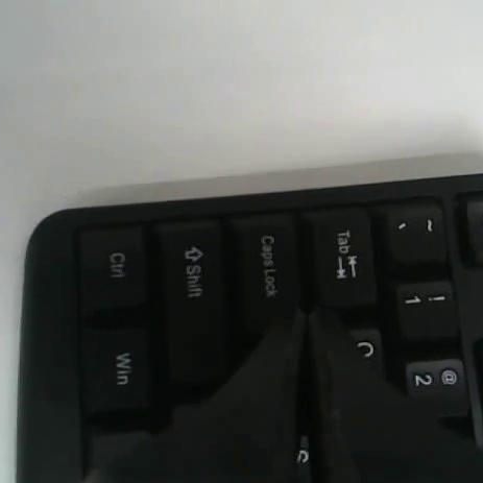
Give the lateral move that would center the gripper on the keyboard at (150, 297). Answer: 38 millimetres to the left
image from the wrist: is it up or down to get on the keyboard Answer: up
